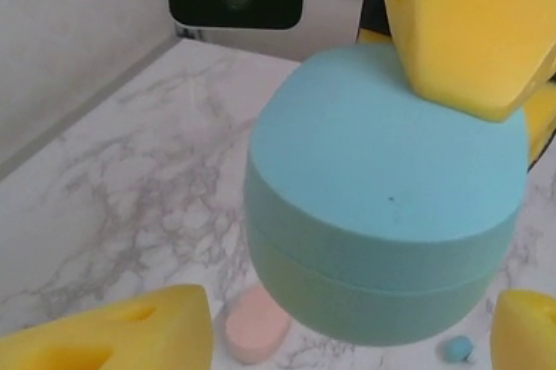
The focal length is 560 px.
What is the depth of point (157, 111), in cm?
64.2
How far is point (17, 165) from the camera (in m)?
0.564
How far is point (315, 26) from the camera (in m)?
0.792
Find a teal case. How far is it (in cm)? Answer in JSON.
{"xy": [385, 218], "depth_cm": 6.5}
